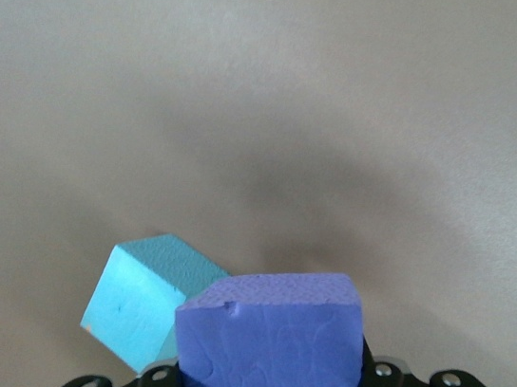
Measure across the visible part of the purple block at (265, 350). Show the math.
True size ≈ 5.5 cm
Opposite edges: (178, 350), (361, 350)
Size in the image = 361 − 178 = 183 px
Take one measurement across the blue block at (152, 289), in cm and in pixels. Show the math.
True size ≈ 8.2 cm
Opposite edges: (113, 351), (183, 242)
Size in the image = √((183 − 113)² + (351 − 242)²) = 130 px
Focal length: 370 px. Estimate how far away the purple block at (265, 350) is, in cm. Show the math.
Depth = focal length × true size ÷ size in the image = 370 × 5.5 ÷ 183 = 11.1 cm
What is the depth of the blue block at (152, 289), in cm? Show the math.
Depth = focal length × true size ÷ size in the image = 370 × 8.2 ÷ 130 = 23.3 cm
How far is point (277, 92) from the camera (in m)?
0.251
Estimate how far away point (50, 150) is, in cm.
30.5
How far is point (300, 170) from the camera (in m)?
0.249
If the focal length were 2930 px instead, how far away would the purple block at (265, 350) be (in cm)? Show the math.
Depth = focal length × true size ÷ size in the image = 2930 × 5.5 ÷ 183 = 88.1 cm
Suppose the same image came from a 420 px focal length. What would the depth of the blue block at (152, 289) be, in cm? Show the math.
Depth = focal length × true size ÷ size in the image = 420 × 8.2 ÷ 130 = 26.5 cm
